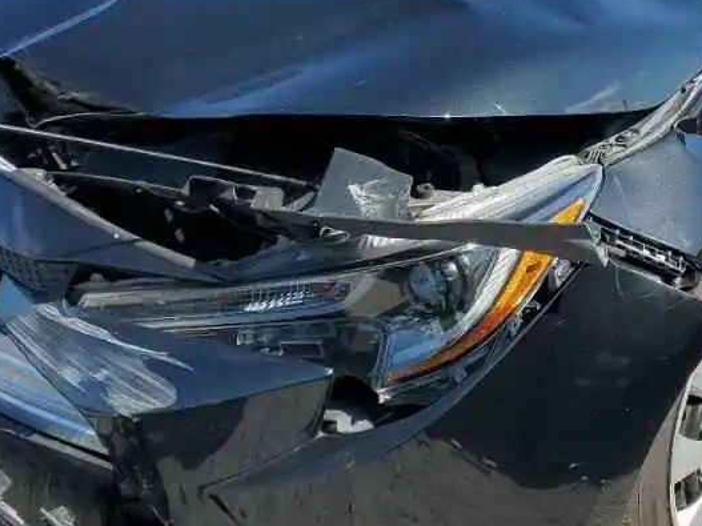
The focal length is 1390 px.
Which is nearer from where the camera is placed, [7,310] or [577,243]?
[577,243]

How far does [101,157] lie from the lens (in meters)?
2.71

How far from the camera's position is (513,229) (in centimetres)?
219

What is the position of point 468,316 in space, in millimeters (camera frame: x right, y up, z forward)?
(192, -87, 2267)

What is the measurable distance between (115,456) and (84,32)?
0.92 meters

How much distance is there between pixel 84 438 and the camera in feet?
7.81

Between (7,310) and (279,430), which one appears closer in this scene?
(279,430)

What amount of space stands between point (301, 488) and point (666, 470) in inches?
29.9

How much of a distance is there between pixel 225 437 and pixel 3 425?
1.68ft

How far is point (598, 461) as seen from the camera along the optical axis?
2332mm

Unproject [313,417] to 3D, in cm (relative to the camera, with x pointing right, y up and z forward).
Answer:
(-6, -25, 222)

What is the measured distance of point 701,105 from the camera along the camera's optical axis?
266 cm

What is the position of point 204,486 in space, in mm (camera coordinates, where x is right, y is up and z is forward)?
(-231, -356, 2241)

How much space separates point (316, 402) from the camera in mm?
2219

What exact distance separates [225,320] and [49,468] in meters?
0.41

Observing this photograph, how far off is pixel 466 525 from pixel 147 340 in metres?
0.61

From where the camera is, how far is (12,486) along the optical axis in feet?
8.05

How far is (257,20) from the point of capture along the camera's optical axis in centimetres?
269

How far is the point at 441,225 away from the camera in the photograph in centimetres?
219

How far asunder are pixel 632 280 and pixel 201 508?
0.80 m
